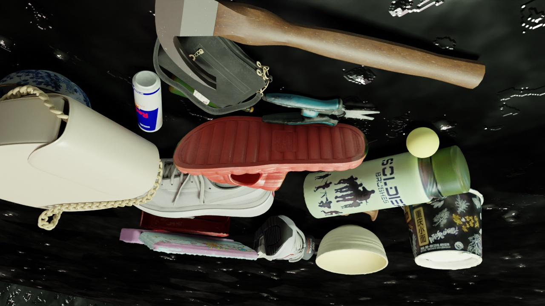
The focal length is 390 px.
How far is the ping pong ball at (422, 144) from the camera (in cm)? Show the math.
Edge pixels: (405, 142), (439, 142)
Physical span parallel to the image plane ≈ 4.4 cm
Apparent span = 439 - 405 = 34 px
Depth = focal length * physical span / apparent span = 390 * 4.4 / 34 = 50.5 cm
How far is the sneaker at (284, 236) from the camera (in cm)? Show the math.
Edge pixels: (254, 241), (314, 241)
Physical span parallel to the image plane ≈ 13.5 cm
Apparent span = 314 - 254 = 60 px
Depth = focal length * physical span / apparent span = 390 * 13.5 / 60 = 87.8 cm
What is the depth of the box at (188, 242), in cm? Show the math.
Edge pixels: (119, 237), (257, 252)
Physical span parallel to the image plane ≈ 24.7 cm
Apparent span = sqrt((257 - 119)^2 + (252 - 237)^2) = 139 px
Depth = focal length * physical span / apparent span = 390 * 24.7 / 139 = 69.3 cm
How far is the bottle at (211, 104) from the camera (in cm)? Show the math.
Edge pixels: (171, 78), (253, 110)
Physical span parallel to the image plane ≈ 10.8 cm
Apparent span = sqrt((253 - 171)^2 + (110 - 78)^2) = 88 px
Depth = focal length * physical span / apparent span = 390 * 10.8 / 88 = 47.9 cm
